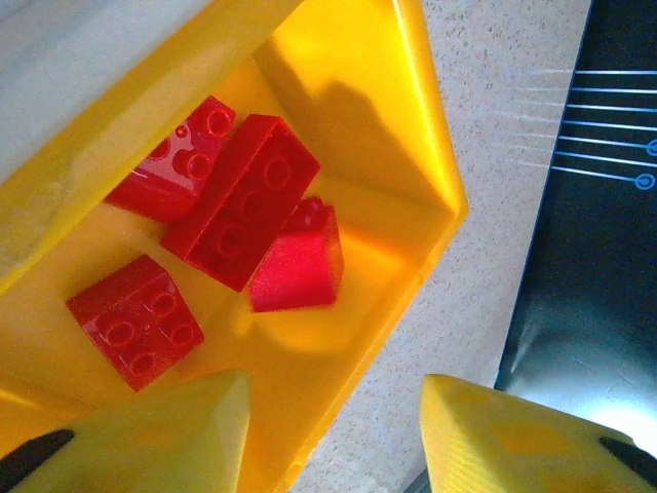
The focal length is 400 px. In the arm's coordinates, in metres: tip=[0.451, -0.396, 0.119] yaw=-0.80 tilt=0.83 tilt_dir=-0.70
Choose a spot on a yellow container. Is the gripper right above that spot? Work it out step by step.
Yellow container: at (339, 123)
Going straight down, the gripper lands at: (174, 283)
Gap right in the image ≈ 0.070 m
Gap up in the image ≈ 0.051 m
Image right, in the arm's axes = (cos(yaw), sin(yaw)) = (cos(-0.80), sin(-0.80)) = (0.697, -0.717)
Image up, in the arm's axes = (-sin(yaw), cos(yaw)) = (0.717, 0.697)
Move = gap right * image right + gap up * image up = 0.070 * (0.697, -0.717) + 0.051 * (0.717, 0.697) = (0.085, -0.015) m
Target = tip + move = (0.451, -0.396) + (0.085, -0.015) = (0.536, -0.411) m
Length of the move = sqrt(0.085^2 + (-0.015)^2) = 0.086 m
Lined up (within 0.02 m)? 0.086 >= 0.02, so no
